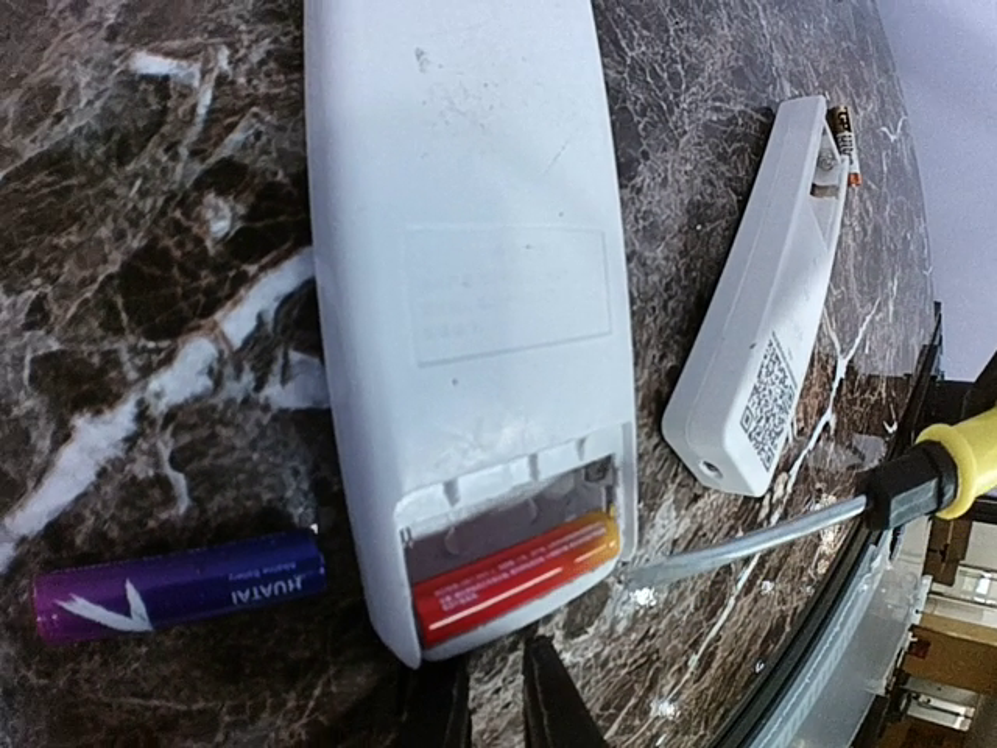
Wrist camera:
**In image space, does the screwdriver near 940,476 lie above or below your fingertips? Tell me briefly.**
The screwdriver near 940,476 appears above the fingertips in the image.

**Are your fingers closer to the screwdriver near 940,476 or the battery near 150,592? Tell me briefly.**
The battery is the nearer one.

